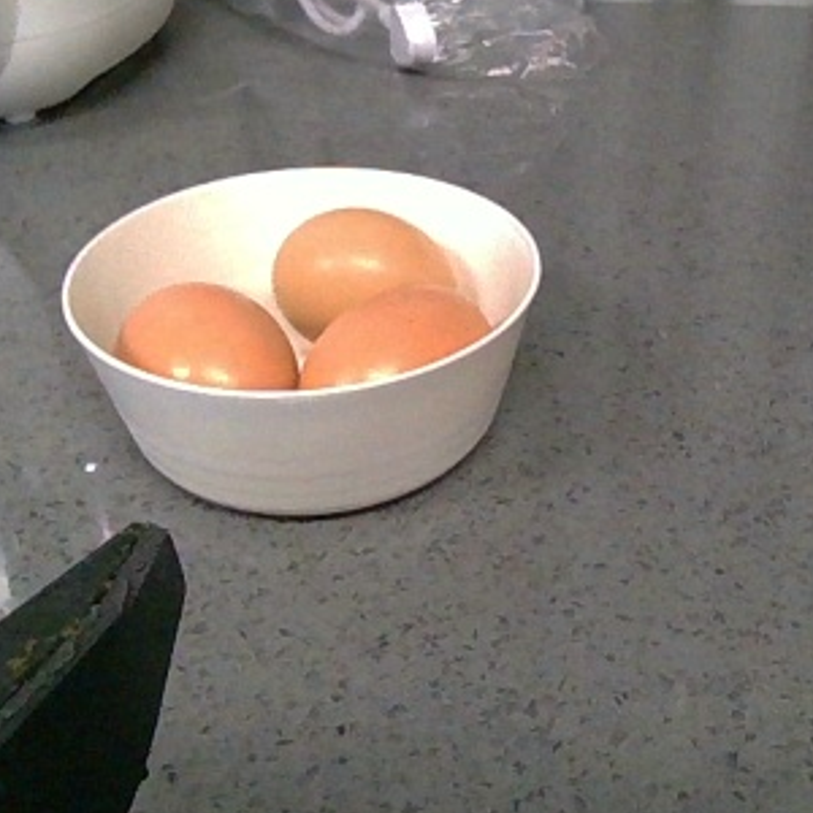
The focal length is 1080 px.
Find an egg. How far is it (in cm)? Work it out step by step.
Pixel: (199, 331)
Edge pixels: (124, 320), (290, 348)
Span in pixels = sqrt((290 - 124)^2 + (348 - 320)^2) = 168 px
True span ≈ 4.1 cm
Depth = focal length * true span / span in pixels = 1080 * 4.1 / 168 = 26.4 cm
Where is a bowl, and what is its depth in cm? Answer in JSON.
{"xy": [356, 445], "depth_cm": 23.9}
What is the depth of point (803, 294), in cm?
36.1
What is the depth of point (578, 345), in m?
0.329
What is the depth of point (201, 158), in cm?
45.0
